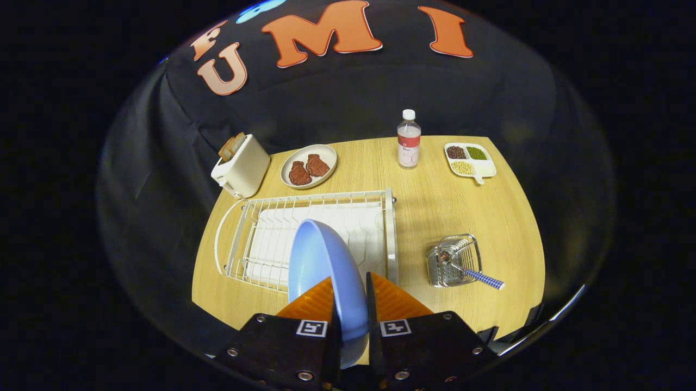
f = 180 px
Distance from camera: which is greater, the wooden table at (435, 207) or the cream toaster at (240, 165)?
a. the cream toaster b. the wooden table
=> a. the cream toaster
